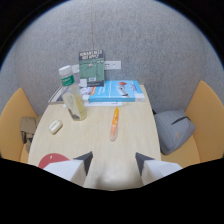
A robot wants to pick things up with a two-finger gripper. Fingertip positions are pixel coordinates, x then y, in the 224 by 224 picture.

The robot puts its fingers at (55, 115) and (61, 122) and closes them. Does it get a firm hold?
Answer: No

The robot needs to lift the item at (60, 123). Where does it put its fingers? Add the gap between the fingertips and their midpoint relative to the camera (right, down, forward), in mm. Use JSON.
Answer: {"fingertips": [[48, 133], [64, 121]], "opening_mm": 85, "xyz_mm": [-219, 59, 291]}

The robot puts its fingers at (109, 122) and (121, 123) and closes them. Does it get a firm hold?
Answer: Yes

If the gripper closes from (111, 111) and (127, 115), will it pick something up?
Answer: No

